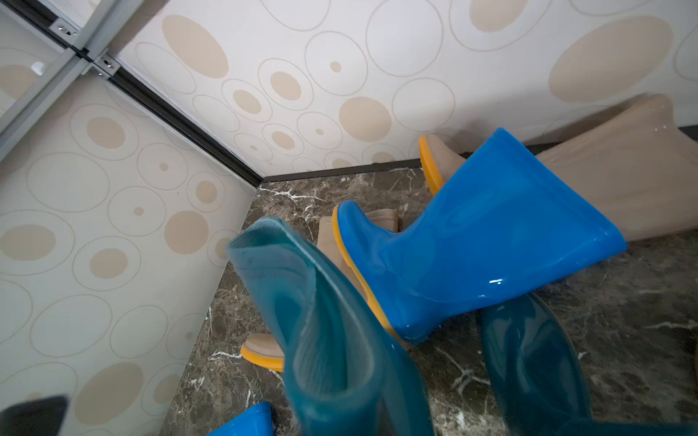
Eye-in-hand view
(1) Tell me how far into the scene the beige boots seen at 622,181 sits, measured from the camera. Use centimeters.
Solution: 28.8cm
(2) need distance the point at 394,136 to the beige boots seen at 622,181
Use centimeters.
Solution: 33.1cm
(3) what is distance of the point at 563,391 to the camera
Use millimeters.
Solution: 229mm
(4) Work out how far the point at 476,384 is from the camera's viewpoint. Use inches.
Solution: 2.7in
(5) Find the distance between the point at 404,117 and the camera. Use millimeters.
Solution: 451mm
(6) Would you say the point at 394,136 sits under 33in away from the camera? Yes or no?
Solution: yes
